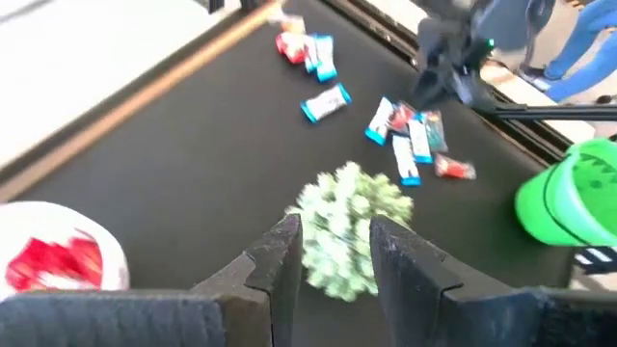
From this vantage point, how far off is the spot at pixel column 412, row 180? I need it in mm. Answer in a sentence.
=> As far as I can tell, the spot at pixel column 412, row 180 is 526 millimeters from the camera.
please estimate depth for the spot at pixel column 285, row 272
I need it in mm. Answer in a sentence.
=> The spot at pixel column 285, row 272 has a depth from the camera of 71 millimeters.
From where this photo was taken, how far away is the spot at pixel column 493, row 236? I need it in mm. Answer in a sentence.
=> Relative to the camera, the spot at pixel column 493, row 236 sits at a depth of 522 millimeters.
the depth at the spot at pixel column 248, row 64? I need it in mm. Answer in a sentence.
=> Along the camera's viewing axis, the spot at pixel column 248, row 64 is 558 millimeters out.
